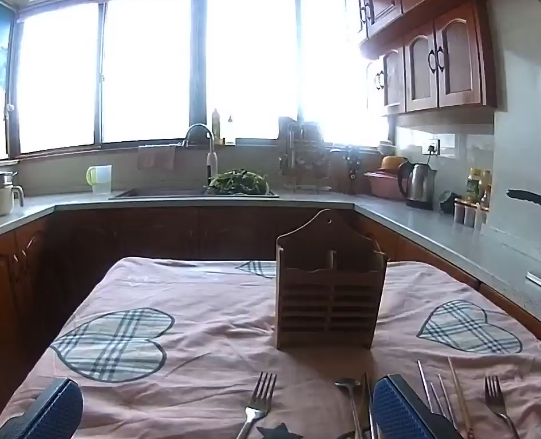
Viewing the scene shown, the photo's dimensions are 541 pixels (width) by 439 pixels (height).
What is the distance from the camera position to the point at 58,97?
2.027 meters

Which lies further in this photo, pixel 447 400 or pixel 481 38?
pixel 481 38

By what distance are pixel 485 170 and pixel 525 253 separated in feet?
1.900

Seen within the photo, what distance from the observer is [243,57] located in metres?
2.166

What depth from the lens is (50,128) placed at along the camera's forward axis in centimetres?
205.4

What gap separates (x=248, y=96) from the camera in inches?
86.84

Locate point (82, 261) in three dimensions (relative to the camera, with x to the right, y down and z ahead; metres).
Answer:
(-0.887, 0.179, 1.504)

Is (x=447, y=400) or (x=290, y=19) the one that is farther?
(x=290, y=19)

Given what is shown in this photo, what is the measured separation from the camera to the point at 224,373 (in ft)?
1.273

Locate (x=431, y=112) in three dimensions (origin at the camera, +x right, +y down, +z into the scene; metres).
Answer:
(0.768, -0.529, 1.510)

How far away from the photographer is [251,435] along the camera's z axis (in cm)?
29.1

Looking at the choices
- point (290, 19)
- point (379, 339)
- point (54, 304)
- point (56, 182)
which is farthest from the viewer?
point (290, 19)

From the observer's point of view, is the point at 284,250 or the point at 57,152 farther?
the point at 57,152

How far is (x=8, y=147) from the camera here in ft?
6.412

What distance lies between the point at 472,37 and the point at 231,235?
4.347ft

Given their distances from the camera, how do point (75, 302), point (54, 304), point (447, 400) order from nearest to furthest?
point (447, 400) → point (54, 304) → point (75, 302)

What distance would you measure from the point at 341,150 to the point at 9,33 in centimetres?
241.0

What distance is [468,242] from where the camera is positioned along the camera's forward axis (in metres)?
0.975

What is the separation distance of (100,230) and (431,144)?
180.1 cm

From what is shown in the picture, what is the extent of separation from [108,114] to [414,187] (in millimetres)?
1901

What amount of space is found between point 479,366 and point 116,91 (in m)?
2.384

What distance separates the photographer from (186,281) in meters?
0.684

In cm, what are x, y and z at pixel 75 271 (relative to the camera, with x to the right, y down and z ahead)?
(-93.6, 22.7, 150.6)
